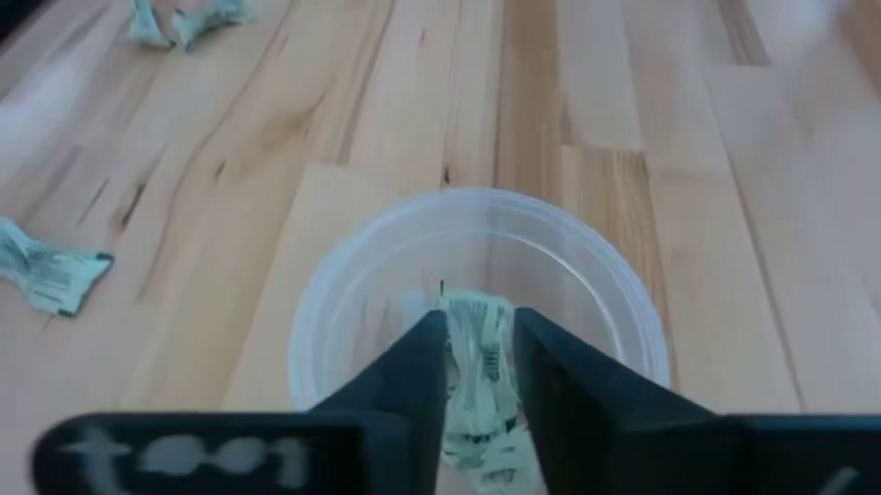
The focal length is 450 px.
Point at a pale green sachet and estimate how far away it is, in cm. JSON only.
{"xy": [57, 274], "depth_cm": 19.3}
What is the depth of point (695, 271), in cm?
19.8
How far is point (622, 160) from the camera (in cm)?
23.2
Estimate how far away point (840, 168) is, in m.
0.228
